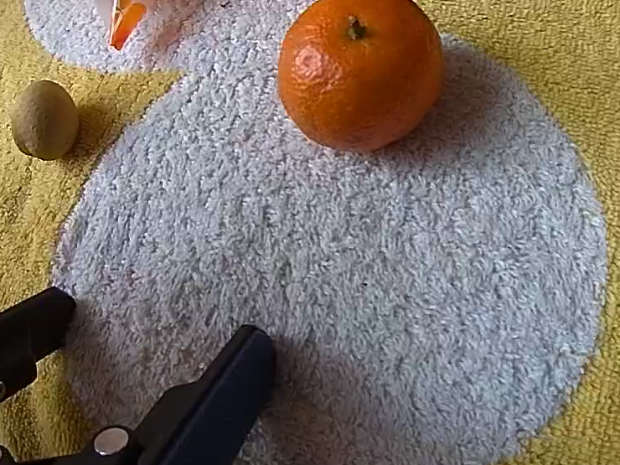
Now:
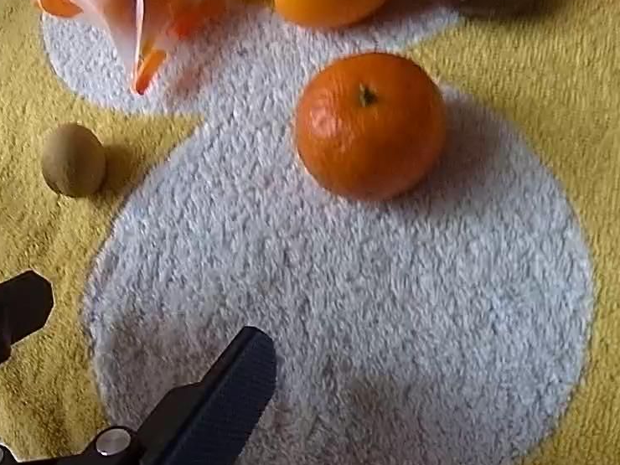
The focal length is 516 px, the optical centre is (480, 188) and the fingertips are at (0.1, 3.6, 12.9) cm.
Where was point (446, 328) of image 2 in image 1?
[443, 291]
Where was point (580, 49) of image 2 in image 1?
out of view
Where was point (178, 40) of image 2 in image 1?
out of view
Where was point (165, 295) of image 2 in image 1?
[135, 261]
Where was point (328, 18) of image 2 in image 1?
out of view
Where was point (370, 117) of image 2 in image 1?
[360, 52]
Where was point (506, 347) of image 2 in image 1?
[511, 313]
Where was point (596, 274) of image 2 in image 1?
[609, 232]
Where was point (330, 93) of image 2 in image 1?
[316, 28]
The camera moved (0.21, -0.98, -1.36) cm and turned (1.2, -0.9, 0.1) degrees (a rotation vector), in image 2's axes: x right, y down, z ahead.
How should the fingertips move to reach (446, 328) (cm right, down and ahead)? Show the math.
Match in image 1: (443, 291)
Lens distortion: small
With the camera's turn undone = (443, 291) rotated by (-1.2, 0.9, -0.1) degrees = (451, 302)
Parallax in y = 302 - 328 = -26 px
Pixels from centre = 302 - 188 = 114 px
Depth = (focal length * move down - pixels from centre * move ahead) / parallax = (516 * (-0.98) - 114 * (-1.36)) / (-26) = (-505.68 - (-155.04)) / (-26) = -350.64 / (-26) = 13.5 cm
Right of the camera = (x - centre x) * depth / focal length = (446 - 480) * 13.5 / 516 = -0.9 cm
Down from the camera = (y - centre y) * depth / focal length = (328 - 188) * 13.5 / 516 = 3.7 cm
From the fingertips = (right, down, depth) - fingertips = (-0.9, 3.7, 13.5) - (0.1, 3.6, 12.9) = (-1.0, 0.1, 0.6) cm
Would closing now pinch that exact spot? maybe
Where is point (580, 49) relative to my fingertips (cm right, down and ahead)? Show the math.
Match in image 1: out of view, so can't triangulate
Depth: about 16.6 cm
Right of the camera: about 3.3 cm
Down from the camera: about -4.7 cm
From the fingertips = (right, down, depth) - fingertips = (3.3, -4.7, 16.6) - (0.1, 3.6, 12.9) = (3.2, -8.3, 3.7) cm
Would closing now pinch that exact spot? no
